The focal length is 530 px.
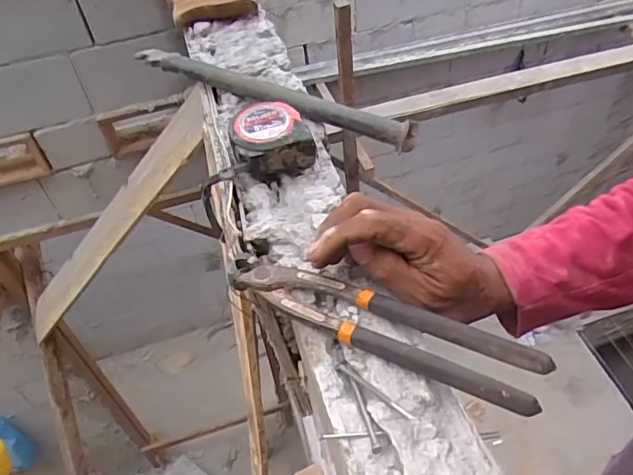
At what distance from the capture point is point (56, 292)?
71.48 inches

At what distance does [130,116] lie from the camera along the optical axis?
1646 mm

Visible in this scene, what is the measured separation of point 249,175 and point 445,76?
8.387ft

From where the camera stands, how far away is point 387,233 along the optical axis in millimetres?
346

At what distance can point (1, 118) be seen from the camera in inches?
60.21

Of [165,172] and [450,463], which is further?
[165,172]

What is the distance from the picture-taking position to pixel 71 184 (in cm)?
173.8

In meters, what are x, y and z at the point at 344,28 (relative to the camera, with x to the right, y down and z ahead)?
(0.100, -0.747, 1.902)

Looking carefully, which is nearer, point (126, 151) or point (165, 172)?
point (165, 172)

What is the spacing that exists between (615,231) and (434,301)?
148mm

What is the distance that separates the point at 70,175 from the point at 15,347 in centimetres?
95.0

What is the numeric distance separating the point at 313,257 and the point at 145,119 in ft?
4.831

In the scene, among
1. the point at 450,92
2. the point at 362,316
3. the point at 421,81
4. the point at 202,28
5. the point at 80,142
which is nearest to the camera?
the point at 362,316

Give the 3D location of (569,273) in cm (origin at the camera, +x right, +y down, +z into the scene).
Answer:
(18.4, 2.6, 38.7)

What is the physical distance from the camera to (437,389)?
32.3 centimetres

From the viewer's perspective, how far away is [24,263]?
1.949 m

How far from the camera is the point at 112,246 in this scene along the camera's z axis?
5.172ft

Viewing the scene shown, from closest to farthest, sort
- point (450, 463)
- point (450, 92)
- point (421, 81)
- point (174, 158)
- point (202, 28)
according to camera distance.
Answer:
point (450, 463) < point (202, 28) < point (174, 158) < point (450, 92) < point (421, 81)

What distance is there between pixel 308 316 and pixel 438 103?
7.028ft

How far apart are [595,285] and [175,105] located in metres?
1.489

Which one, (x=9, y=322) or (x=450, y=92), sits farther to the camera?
(x=450, y=92)

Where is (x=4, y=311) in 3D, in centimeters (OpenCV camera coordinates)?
(-120.1, 28.6, 204.7)

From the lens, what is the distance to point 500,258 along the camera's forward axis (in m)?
0.398
